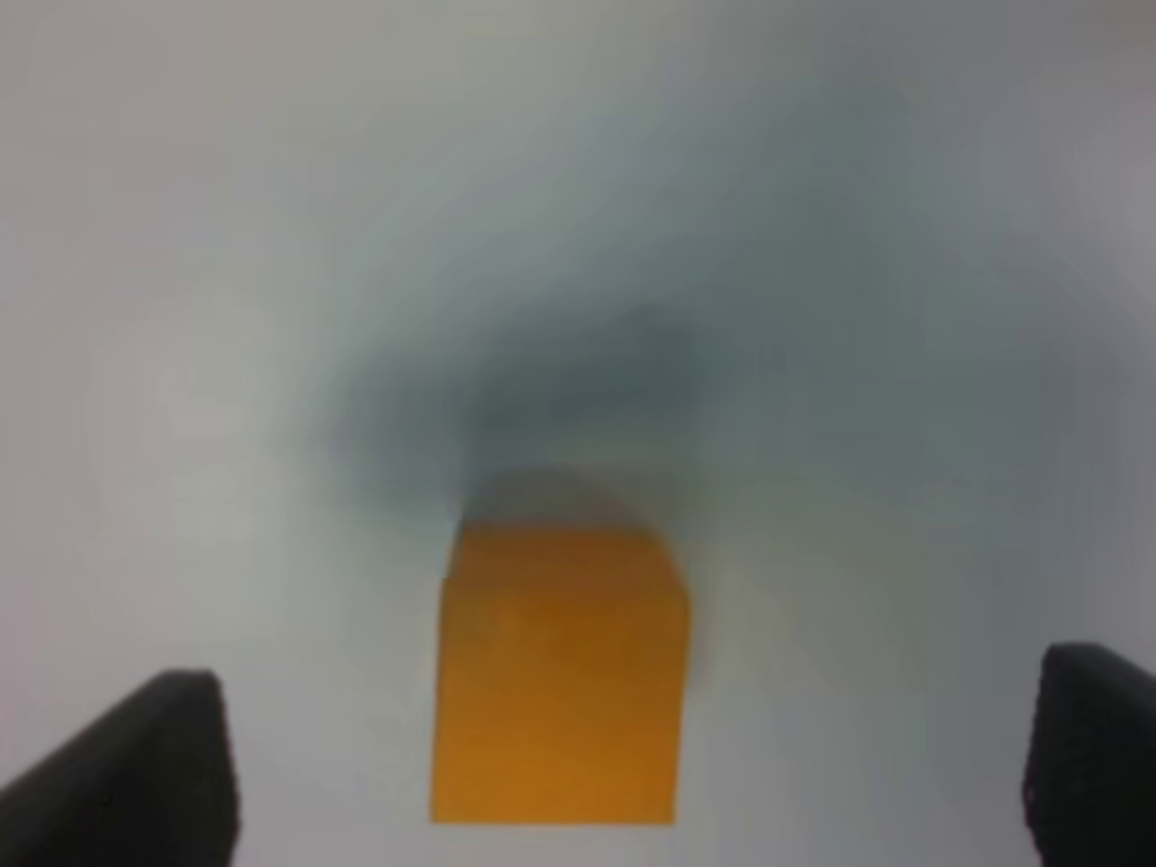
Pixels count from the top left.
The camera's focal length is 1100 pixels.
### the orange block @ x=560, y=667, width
About 38 millimeters, judging by the image.

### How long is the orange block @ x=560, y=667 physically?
Roughly 53 millimeters at its longest.

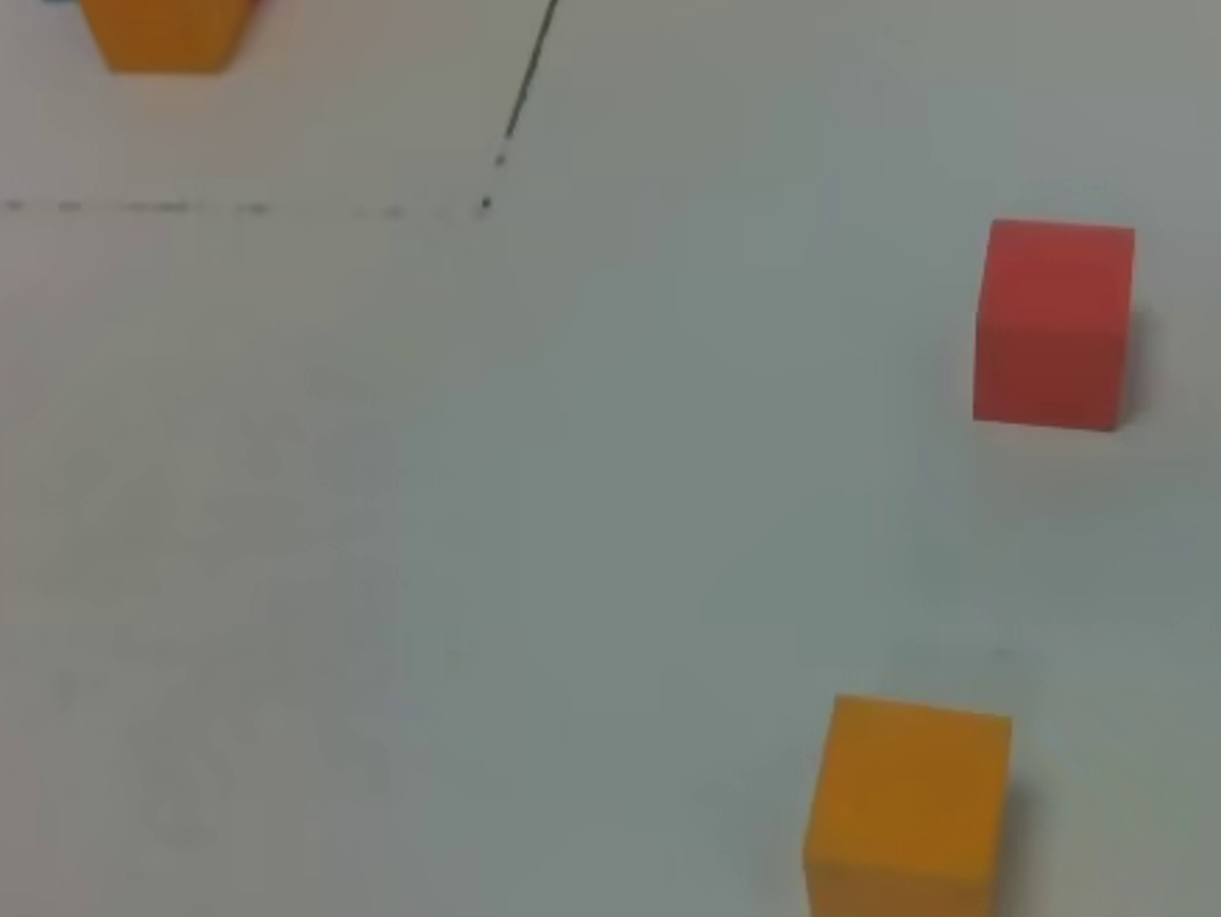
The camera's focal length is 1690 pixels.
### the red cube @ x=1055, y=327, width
About 40 millimeters, judging by the image.

